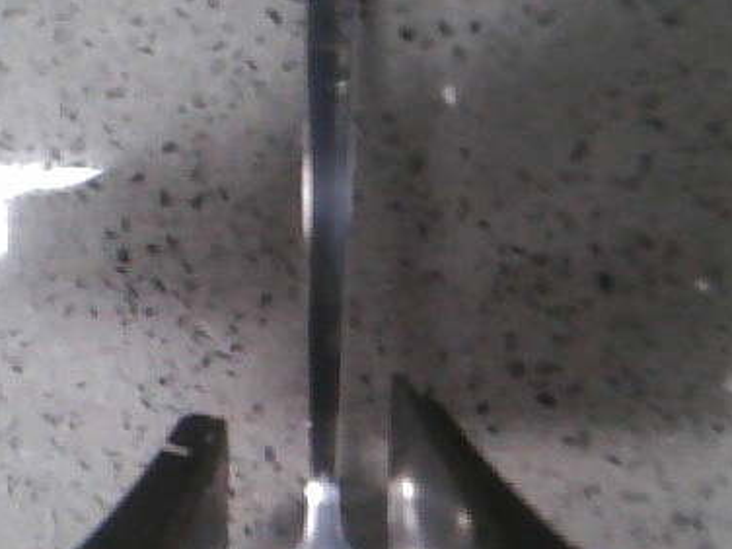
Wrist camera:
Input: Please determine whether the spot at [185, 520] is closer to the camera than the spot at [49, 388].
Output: Yes
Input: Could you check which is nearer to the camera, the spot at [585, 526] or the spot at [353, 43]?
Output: The spot at [353, 43]
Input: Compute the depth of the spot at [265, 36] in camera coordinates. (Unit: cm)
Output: About 13cm
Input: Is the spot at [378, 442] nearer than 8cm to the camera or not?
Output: No
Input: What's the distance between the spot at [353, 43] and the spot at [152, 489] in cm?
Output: About 7cm
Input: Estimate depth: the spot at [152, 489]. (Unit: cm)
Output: About 9cm
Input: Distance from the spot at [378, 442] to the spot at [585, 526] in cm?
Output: About 4cm
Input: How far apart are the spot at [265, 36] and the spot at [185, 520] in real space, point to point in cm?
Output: About 7cm
